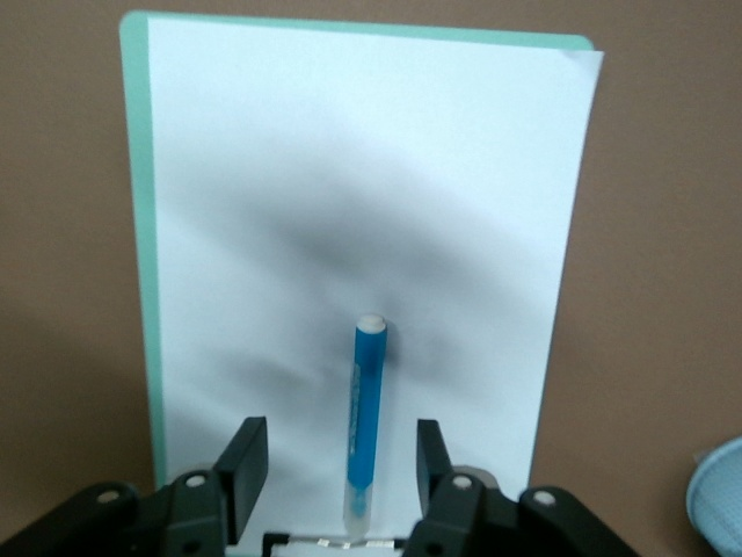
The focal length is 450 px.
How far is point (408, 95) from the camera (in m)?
0.21
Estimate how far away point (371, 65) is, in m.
0.21
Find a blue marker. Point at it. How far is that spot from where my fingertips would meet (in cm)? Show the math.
Where the fingertips would meet: at (344, 444), depth ≈ 16.4 cm
Blue marker: at (368, 406), depth ≈ 23.9 cm
Ahead = object depth − fingertip depth = 23.9 − 16.4 = 7.5 cm
Right of the fingertips ≈ 0.8 cm
Down from the fingertips ≈ 0.7 cm
Straight-line distance = √(ahead² + right² + down²) = √(7.5² + 0.8² + 0.7²) = 7.6 cm
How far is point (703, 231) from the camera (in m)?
0.23
